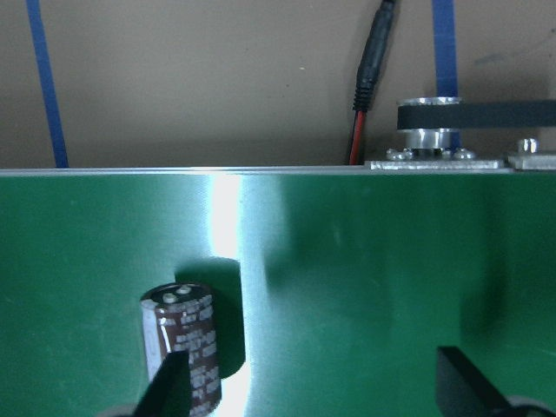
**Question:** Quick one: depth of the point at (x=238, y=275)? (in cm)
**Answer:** That's 18.0 cm.

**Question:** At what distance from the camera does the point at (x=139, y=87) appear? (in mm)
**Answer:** Around 248 mm.

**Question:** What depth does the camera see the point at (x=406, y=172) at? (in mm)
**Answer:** Close to 153 mm.

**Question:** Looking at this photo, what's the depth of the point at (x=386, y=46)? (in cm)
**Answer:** I'd say 20.7 cm.

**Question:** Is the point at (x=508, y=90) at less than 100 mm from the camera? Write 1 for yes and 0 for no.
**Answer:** 0

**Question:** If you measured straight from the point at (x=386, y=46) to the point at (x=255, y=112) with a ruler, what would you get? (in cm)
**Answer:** roughly 7.9 cm

